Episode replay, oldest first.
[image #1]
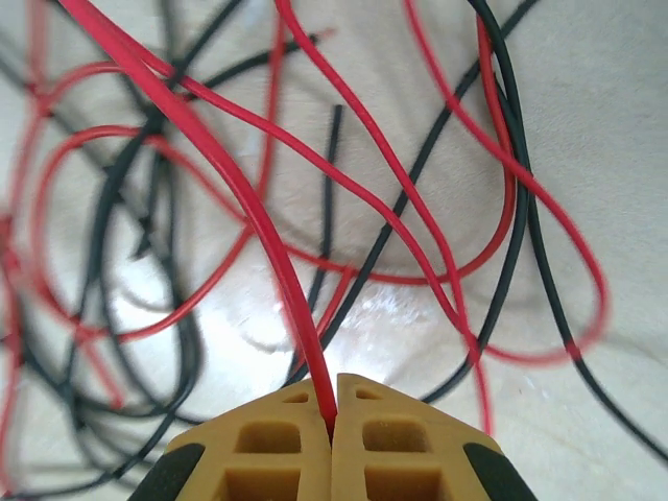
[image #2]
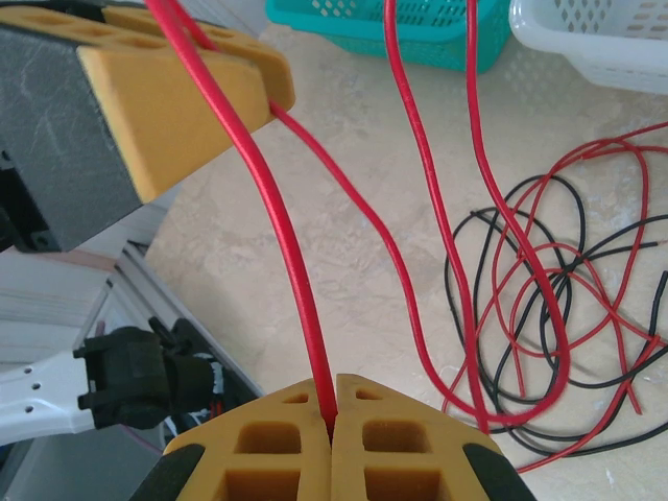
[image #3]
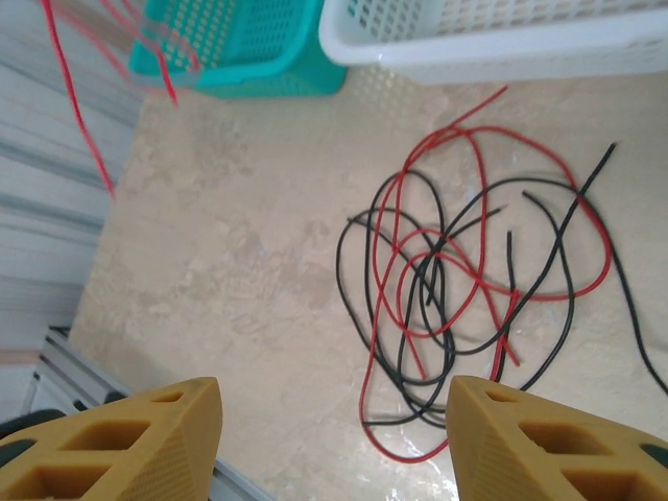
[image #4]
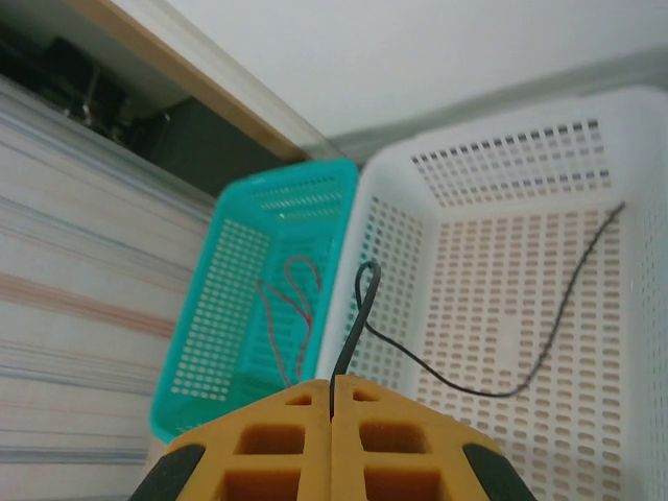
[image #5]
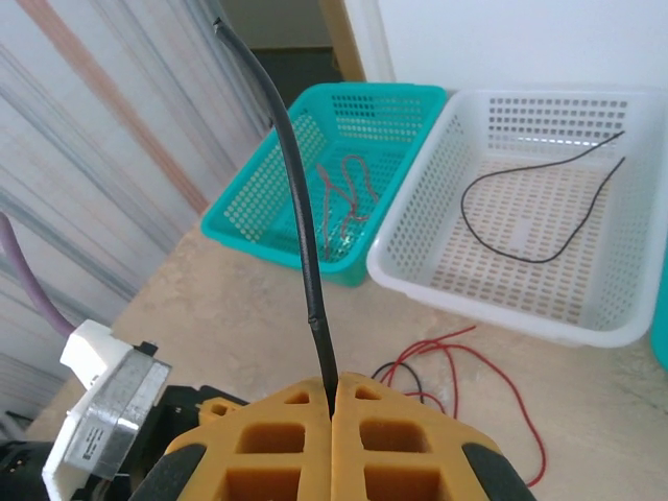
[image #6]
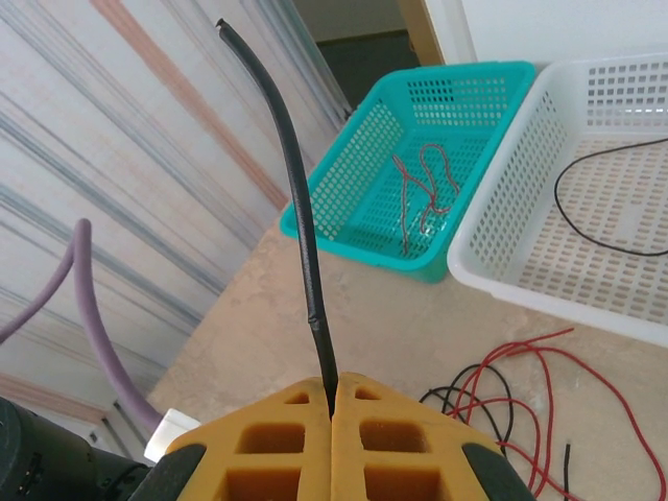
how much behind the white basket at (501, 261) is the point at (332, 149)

170 mm

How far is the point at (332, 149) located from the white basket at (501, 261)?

314 mm

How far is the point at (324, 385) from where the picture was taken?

86 mm

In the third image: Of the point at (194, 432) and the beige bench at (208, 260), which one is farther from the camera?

The beige bench at (208, 260)

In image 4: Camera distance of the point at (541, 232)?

393 mm

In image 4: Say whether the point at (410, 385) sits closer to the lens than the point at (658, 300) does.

No

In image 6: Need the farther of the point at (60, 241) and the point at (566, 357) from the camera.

The point at (60, 241)

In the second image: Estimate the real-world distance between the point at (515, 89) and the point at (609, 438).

290 mm

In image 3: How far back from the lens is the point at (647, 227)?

264 mm

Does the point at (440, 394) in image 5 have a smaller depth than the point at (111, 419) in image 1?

No

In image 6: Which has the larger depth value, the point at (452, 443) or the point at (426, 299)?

The point at (426, 299)

